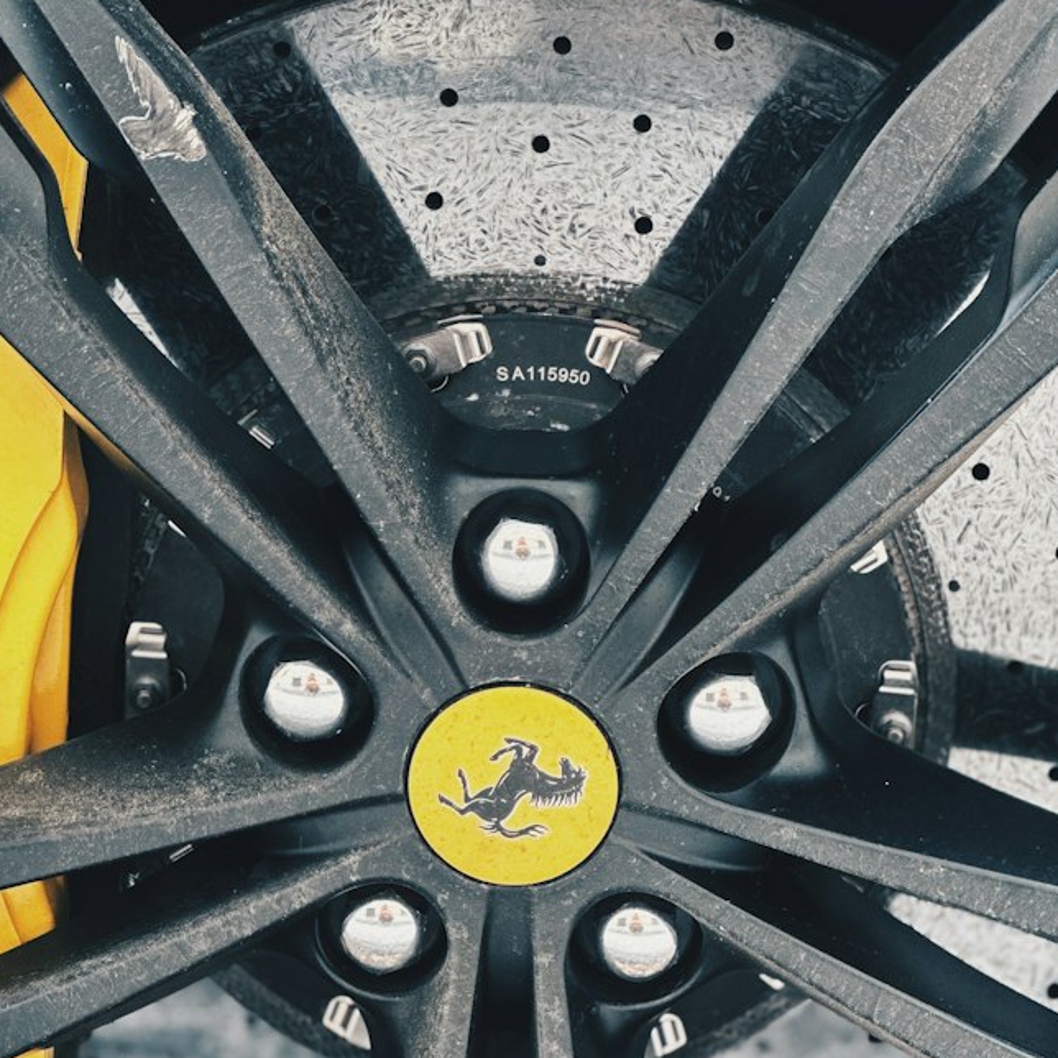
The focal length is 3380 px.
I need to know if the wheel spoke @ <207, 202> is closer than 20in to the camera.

no

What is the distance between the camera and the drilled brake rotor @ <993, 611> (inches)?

40in

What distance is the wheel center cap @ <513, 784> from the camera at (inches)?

35in

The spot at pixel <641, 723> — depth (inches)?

35in

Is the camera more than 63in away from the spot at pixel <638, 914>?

no

